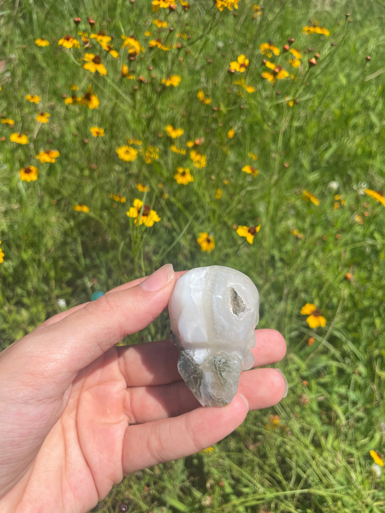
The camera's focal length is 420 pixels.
How wide should I open the fingers to get around the carved crystal skull at x=213, y=331? Something like 35 mm.
Longest side of the carved crystal skull at x=213, y=331 — how long? Around 60 mm long.
